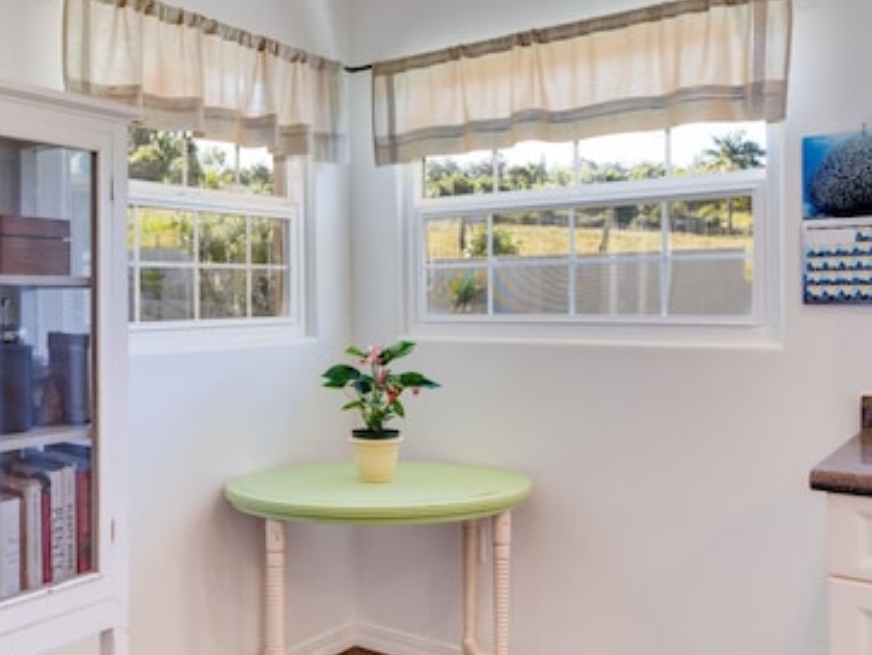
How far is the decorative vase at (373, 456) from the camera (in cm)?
277.3
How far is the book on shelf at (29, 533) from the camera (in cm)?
193.9
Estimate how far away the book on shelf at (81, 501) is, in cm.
203.7
